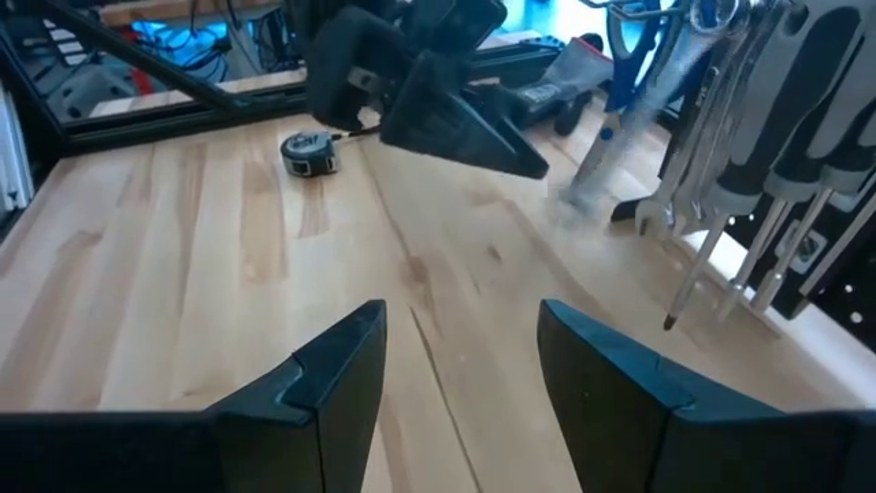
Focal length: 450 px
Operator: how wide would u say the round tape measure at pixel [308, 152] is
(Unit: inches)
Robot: about 2.2 in
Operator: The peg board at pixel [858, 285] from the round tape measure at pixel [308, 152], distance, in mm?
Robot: about 465 mm
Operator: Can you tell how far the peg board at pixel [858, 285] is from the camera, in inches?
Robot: about 10.5 in
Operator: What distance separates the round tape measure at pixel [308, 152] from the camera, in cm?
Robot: about 48.2 cm
